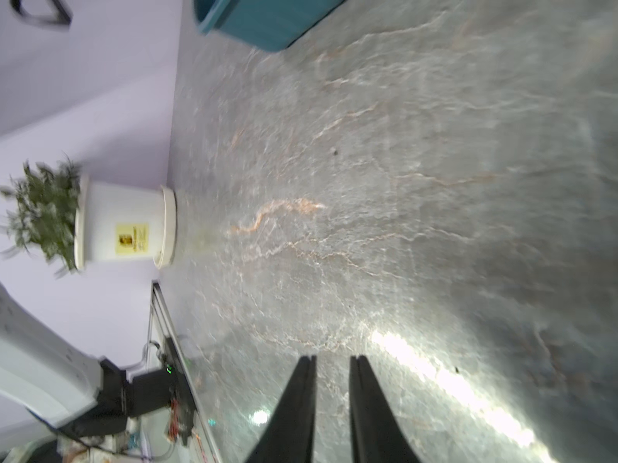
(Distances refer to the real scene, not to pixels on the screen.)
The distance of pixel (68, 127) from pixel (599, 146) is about 0.768 m.
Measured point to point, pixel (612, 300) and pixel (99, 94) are 0.780 m apart.
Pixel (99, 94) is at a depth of 0.570 m.
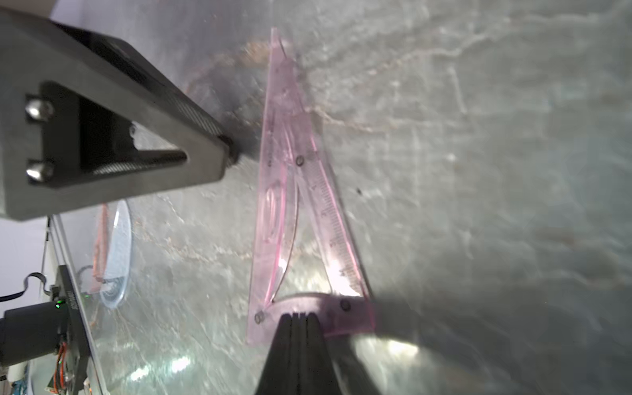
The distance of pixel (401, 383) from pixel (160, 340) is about 0.171 m.
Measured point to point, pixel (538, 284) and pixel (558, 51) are 0.052 m apart.
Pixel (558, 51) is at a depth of 0.066 m.
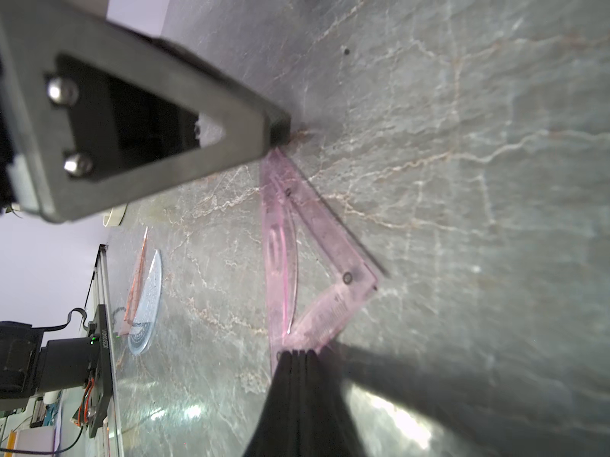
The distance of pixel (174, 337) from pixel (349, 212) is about 0.177 m.
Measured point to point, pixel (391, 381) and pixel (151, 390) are 0.222 m apart.
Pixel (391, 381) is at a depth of 0.081 m.
